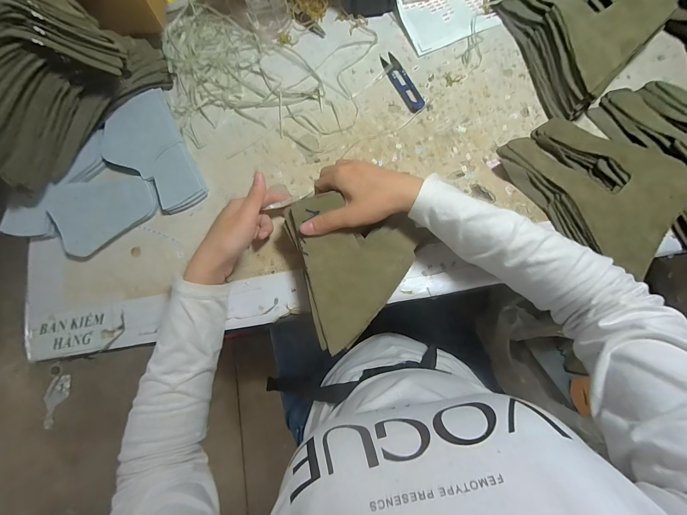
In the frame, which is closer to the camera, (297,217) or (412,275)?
(297,217)

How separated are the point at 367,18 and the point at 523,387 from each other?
682 millimetres

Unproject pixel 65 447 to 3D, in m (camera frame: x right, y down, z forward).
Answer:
(-1.176, 0.805, 1.245)

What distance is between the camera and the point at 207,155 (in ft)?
1.326

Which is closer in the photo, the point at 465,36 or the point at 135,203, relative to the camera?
the point at 135,203

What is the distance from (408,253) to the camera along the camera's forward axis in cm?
31.5

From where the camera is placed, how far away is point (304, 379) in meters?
0.507

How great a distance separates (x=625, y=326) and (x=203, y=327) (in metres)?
0.375

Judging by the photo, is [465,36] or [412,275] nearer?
[412,275]

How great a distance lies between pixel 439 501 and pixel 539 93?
469 millimetres

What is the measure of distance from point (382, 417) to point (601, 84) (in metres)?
0.434

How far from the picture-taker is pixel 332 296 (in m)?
0.299

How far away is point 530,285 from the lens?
0.292 metres

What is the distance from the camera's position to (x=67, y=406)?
1.221 meters

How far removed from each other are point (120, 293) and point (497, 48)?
0.607 m

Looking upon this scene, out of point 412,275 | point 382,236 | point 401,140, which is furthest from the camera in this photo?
point 401,140

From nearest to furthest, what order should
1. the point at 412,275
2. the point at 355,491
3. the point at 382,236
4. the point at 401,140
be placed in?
1. the point at 355,491
2. the point at 382,236
3. the point at 412,275
4. the point at 401,140

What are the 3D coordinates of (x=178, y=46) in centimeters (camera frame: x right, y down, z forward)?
(-24.0, -30.7, 42.8)

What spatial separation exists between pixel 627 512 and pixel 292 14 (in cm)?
60.8

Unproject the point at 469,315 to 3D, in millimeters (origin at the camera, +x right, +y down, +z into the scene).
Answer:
(218, 100, 507)

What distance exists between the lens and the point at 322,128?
1.317ft

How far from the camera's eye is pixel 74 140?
0.378 metres

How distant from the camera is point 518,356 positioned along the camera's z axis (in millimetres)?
647
